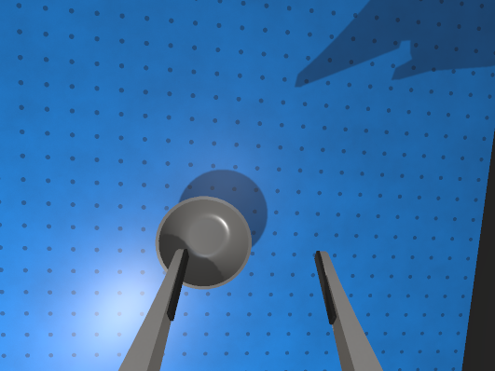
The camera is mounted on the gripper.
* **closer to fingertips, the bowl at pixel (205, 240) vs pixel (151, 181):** bowl at pixel (205, 240)
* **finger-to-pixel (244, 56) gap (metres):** 0.199
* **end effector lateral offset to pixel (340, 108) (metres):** 0.090 right
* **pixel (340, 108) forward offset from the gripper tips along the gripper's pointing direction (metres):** 0.173
